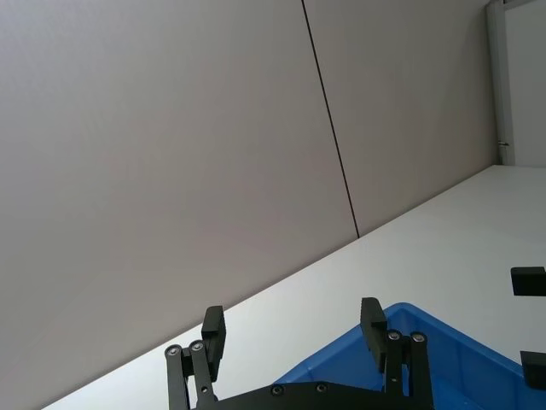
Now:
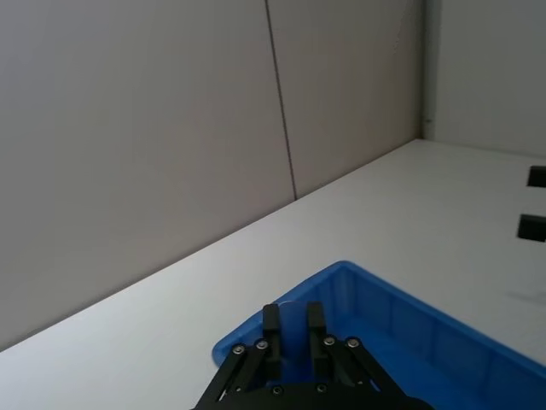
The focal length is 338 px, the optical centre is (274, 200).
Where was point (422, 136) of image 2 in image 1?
[500, 161]
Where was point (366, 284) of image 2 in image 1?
[428, 330]
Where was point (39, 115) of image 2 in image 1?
[115, 172]
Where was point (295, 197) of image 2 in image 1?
[357, 235]
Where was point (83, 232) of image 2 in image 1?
[151, 275]
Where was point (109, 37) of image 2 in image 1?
[172, 99]
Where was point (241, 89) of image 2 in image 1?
[293, 132]
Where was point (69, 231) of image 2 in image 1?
[139, 274]
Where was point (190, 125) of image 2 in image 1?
[246, 171]
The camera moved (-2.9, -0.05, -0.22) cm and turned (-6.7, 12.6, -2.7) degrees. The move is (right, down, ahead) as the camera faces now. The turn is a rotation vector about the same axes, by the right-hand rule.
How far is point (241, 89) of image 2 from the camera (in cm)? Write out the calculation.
In image 1: (293, 132)
Lens distortion: small
Without the rotation = (293, 132) rotated by (6.7, -12.6, 2.7) degrees = (222, 88)
Disparity in x = 222 − 241 = -19 px
Pixels from centre = 222 − 274 = -52 px
Depth = (focal length × move right − pixels from centre × move ahead) ÷ disparity = (338 × (-2.9) − (-52) × (-0.22)) ÷ (-19) = (-980.2 − 11.44) ÷ (-19) = -991.64 ÷ (-19) = 52.2 cm
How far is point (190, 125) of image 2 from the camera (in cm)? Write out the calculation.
In image 1: (246, 171)
Lens distortion: small
Without the rotation = (246, 171) rotated by (6.7, -12.6, 2.7) degrees = (170, 125)
Disparity in x = 170 − 190 = -20 px
Pixels from centre = 170 − 274 = -104 px
Depth = (focal length × move right − pixels from centre × move ahead) ÷ disparity = (338 × (-2.9) − (-104) × (-0.22)) ÷ (-20) = (-980.2 − 22.88) ÷ (-20) = -1003.08 ÷ (-20) = 50.2 cm
